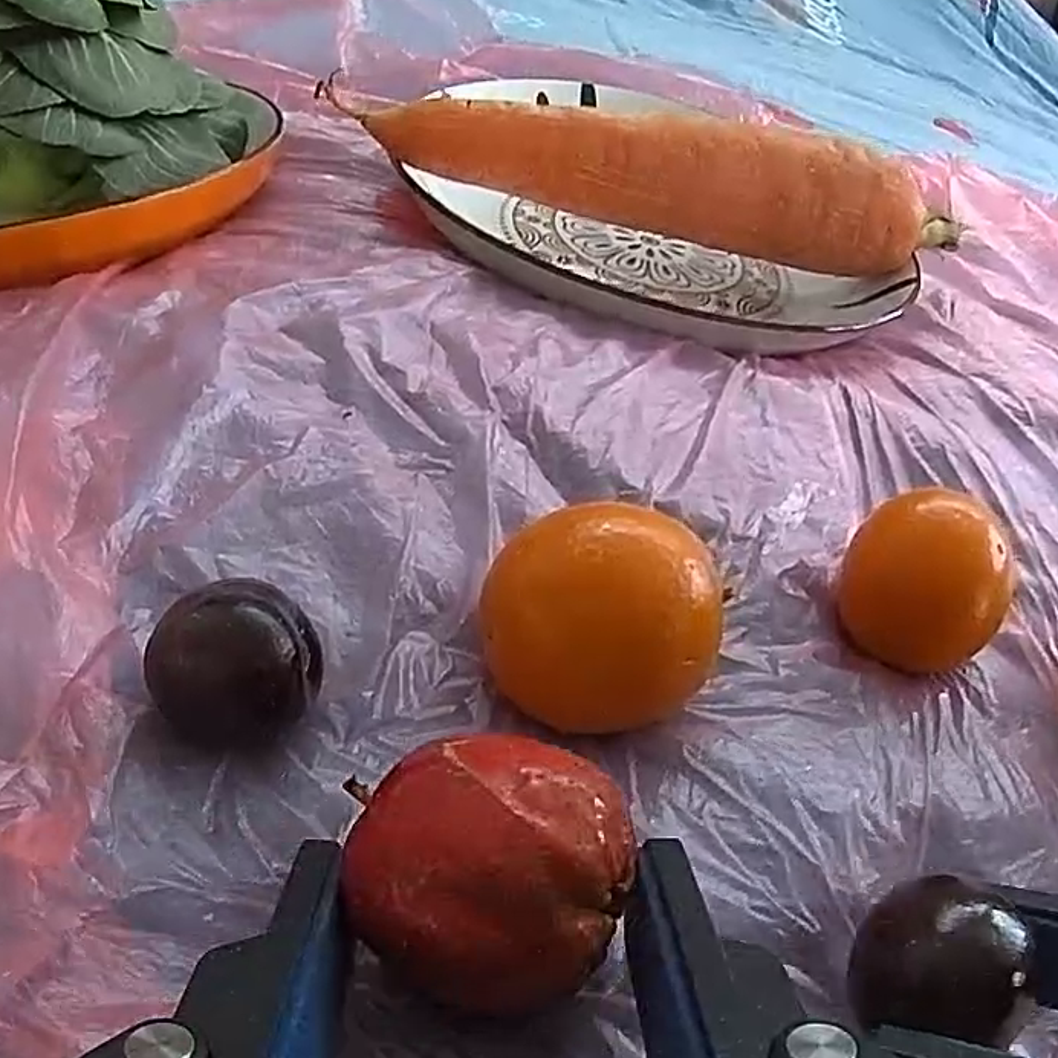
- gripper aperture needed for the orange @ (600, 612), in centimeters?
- That'd be about 4.0cm.
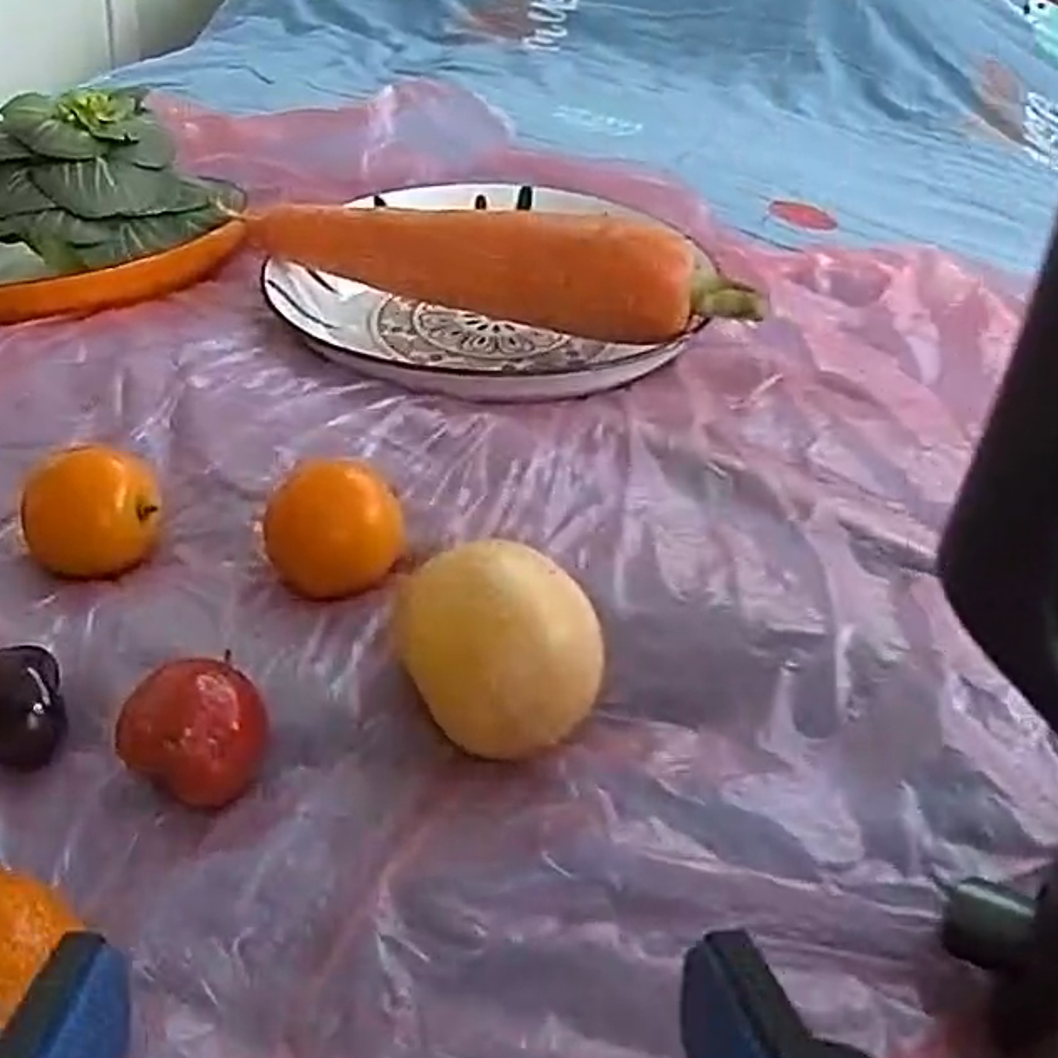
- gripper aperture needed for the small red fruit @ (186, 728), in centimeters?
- That'd be about 3.3cm.
